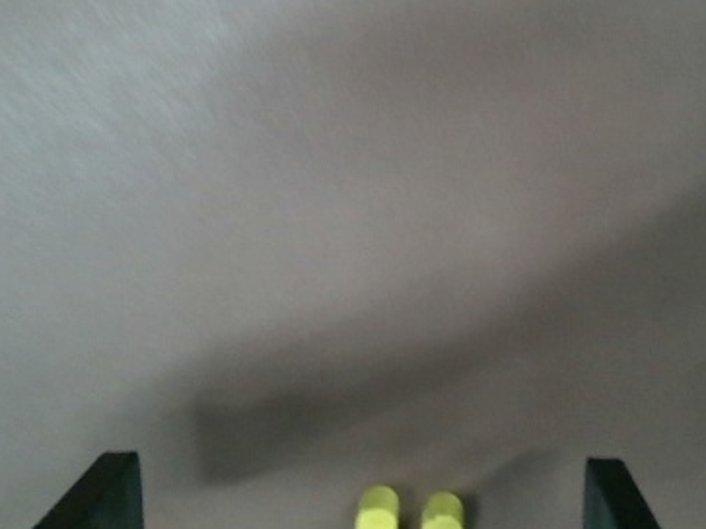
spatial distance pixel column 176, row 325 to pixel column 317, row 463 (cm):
4.3
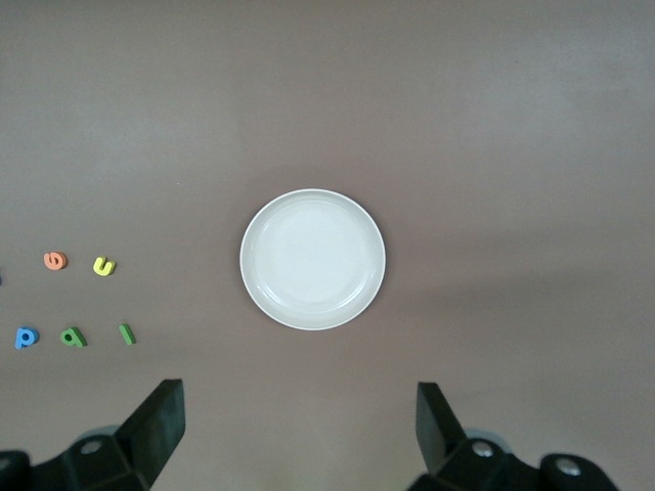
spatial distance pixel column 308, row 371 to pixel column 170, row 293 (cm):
23.5
